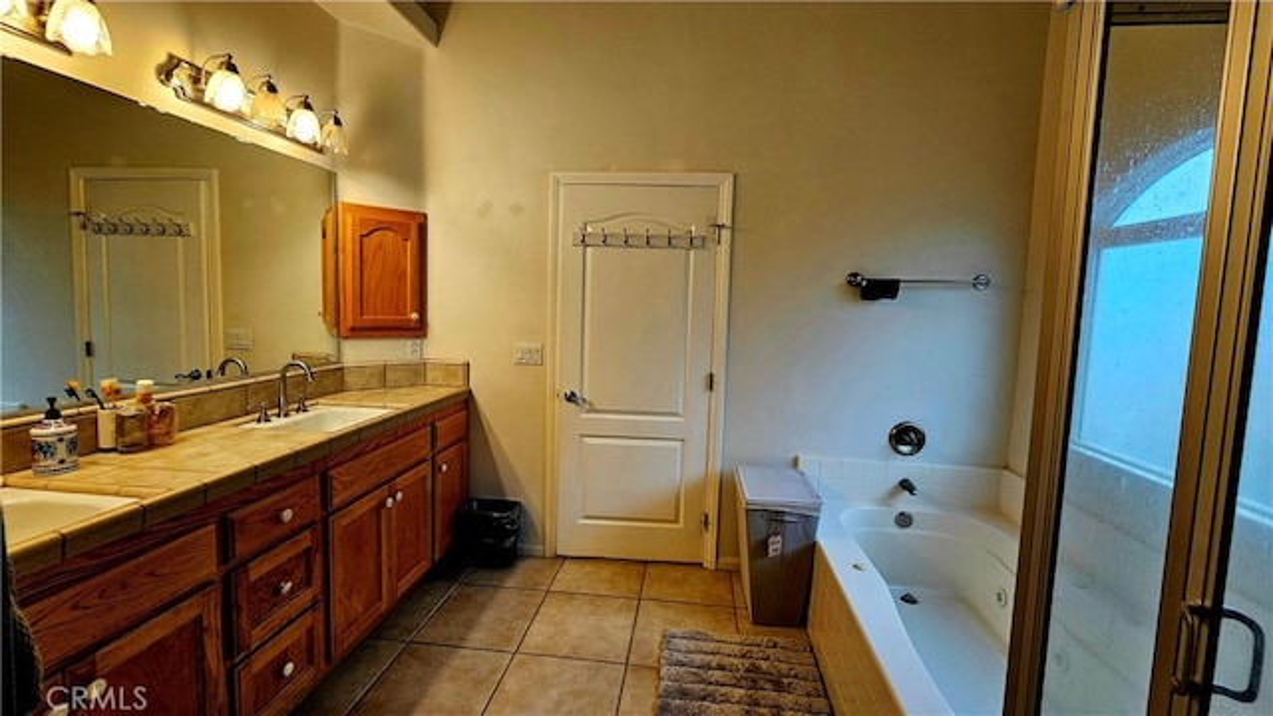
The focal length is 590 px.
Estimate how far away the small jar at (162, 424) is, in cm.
181.8
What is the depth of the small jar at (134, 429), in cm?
173.7
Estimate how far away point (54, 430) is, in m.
1.536
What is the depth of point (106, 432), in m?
1.723
